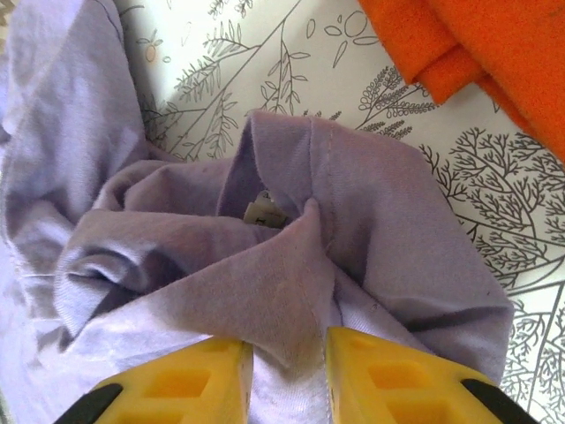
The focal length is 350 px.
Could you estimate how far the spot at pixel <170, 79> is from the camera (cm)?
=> Around 17.3 cm
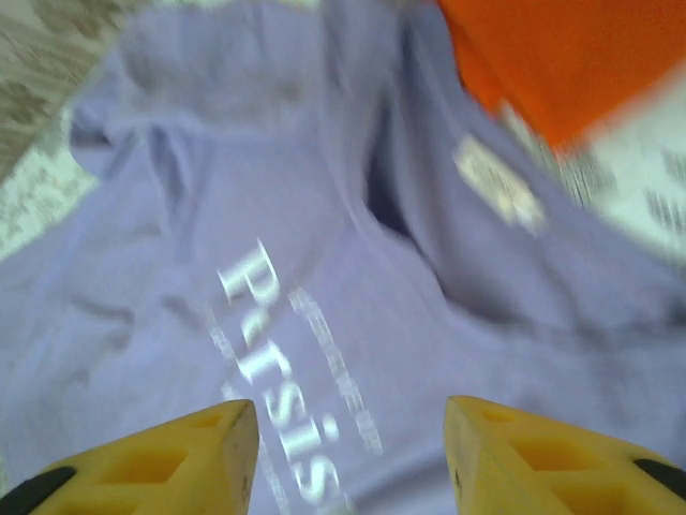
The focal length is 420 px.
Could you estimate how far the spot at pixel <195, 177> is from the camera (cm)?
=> Around 31.4 cm
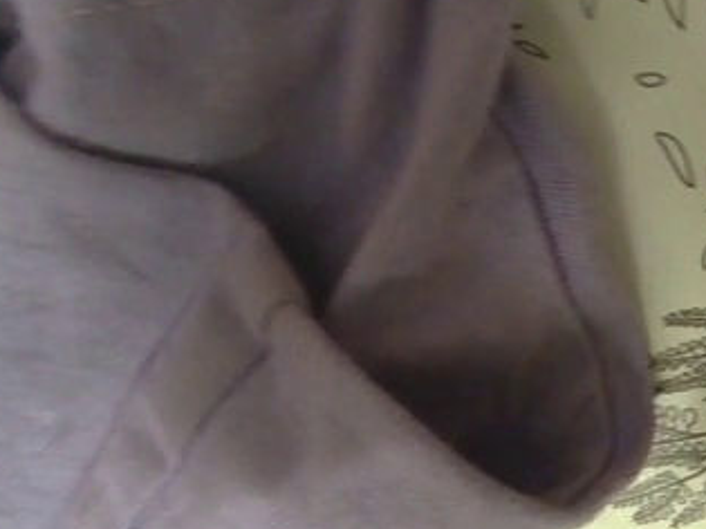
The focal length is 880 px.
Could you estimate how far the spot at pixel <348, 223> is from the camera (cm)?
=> Around 10.5 cm
